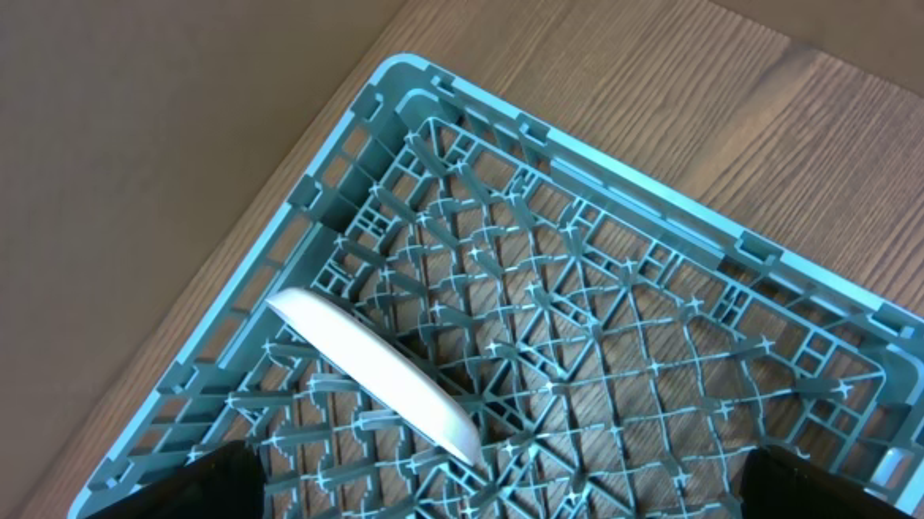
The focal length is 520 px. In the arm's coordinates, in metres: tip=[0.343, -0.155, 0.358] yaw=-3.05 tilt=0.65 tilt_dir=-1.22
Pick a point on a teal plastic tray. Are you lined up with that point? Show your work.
Teal plastic tray: at (641, 342)
Going straight down, the gripper lands at: (582, 404)
Offset right in the image: about 0.051 m
Offset up in the image: about 0.053 m
Image right, in the arm's axes = (cos(yaw), sin(yaw)) = (cos(-3.05), sin(-3.05)) = (-0.996, -0.091)
Image up, in the arm's axes = (-sin(yaw), cos(yaw)) = (0.091, -0.996)
Move = offset right * image right + offset up * image up = 0.051 * (-0.996, -0.091) + 0.053 * (0.091, -0.996) = (-0.046, -0.057) m
Goal = tip + move = (0.343, -0.155) + (-0.046, -0.057) = (0.297, -0.212) m
Distance to move = sqrt((-0.046)^2 + (-0.057)^2) = 0.073 m
Lined up (within 0.02 m)? 0.073 >= 0.02, so no
